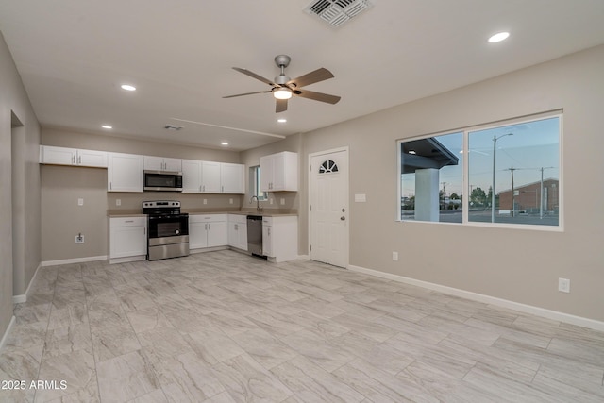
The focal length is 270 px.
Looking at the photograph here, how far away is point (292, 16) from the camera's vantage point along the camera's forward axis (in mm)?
2133

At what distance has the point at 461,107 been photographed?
3420 millimetres

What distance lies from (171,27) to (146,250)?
461 cm

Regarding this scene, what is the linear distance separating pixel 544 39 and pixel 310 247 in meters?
4.37

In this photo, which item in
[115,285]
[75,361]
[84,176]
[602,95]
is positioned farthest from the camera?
[84,176]

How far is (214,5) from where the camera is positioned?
79.4 inches

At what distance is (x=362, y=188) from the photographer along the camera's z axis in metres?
4.55

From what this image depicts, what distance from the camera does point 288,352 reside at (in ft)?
7.25

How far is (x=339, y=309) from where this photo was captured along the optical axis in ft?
10.1

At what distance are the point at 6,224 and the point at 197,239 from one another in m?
3.97

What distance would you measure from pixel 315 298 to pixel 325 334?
2.95 ft

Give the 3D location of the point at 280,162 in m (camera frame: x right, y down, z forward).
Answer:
(-0.44, -0.80, 5.66)

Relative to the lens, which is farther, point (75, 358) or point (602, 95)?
point (602, 95)

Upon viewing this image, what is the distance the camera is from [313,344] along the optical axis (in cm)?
232

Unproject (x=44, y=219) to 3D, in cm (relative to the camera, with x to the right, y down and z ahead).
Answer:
(-478, 33, 509)

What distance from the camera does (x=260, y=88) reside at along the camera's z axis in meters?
3.45

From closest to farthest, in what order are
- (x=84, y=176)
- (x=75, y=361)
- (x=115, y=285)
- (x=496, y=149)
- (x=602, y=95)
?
(x=75, y=361), (x=602, y=95), (x=496, y=149), (x=115, y=285), (x=84, y=176)

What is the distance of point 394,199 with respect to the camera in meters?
4.11

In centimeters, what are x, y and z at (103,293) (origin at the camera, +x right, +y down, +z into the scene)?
(-260, 121, 359)

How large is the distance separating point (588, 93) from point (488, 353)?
258cm

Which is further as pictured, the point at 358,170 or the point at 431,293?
the point at 358,170

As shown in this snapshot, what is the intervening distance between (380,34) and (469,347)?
9.01 ft

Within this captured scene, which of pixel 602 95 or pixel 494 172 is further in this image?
pixel 494 172
